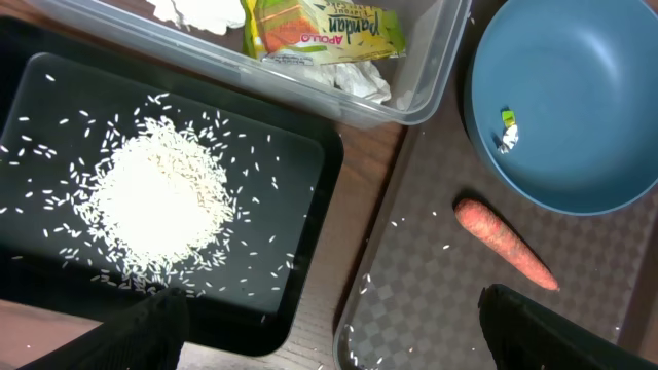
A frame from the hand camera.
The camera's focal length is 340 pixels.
The actual distance between pixel 573,52 and pixel 395,267 is close to 27 centimeters.
For pixel 73,198 versus pixel 573,52, closer to the camera is pixel 73,198.
The straight-line distance between pixel 229,134 and pixel 506,279 is 29 centimeters.
Comparing pixel 395,267 with pixel 179,340, the object at greater depth is pixel 395,267.
A string stretched from pixel 336,295 to pixel 179,340 would measure 22 centimeters.
